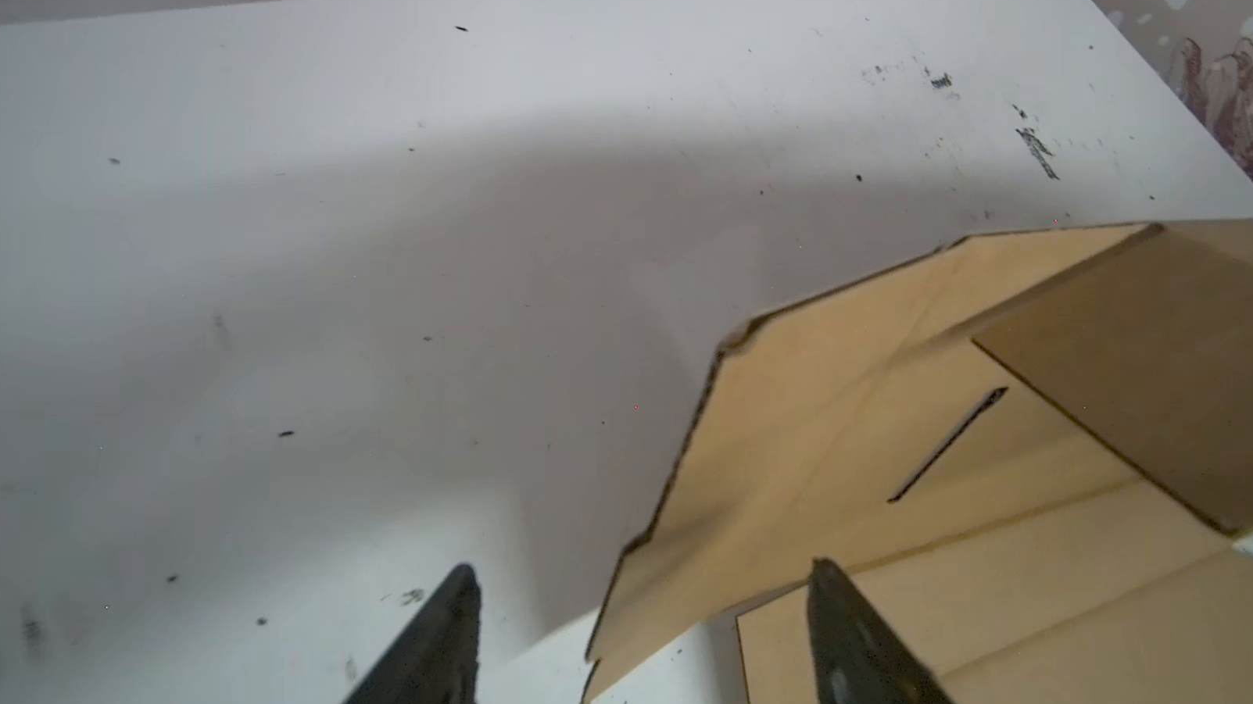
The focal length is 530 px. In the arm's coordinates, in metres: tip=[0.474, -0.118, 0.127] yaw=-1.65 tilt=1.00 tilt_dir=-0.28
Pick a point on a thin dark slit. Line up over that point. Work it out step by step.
Thin dark slit: pixel (929, 462)
Where the gripper would land: (542, 593)
Gap right in the image ≈ 0.115 m
Gap up in the image ≈ 0.035 m
Image right, in the arm's axes = (cos(yaw), sin(yaw)) = (cos(-1.65), sin(-1.65)) = (-0.079, -0.997)
Image up, in the arm's axes = (-sin(yaw), cos(yaw)) = (0.997, -0.079)
Move = gap right · image right + gap up · image up = 0.115 · (-0.079, -0.997) + 0.035 · (0.997, -0.079) = (0.026, -0.117) m
Target = tip + move = (0.474, -0.118) + (0.026, -0.117) = (0.500, -0.235) m
Distance to move = √(0.026² + (-0.117)²) = 0.120 m
Lined up before the move (within 0.02 m)? 0.120 ≥ 0.02, so no
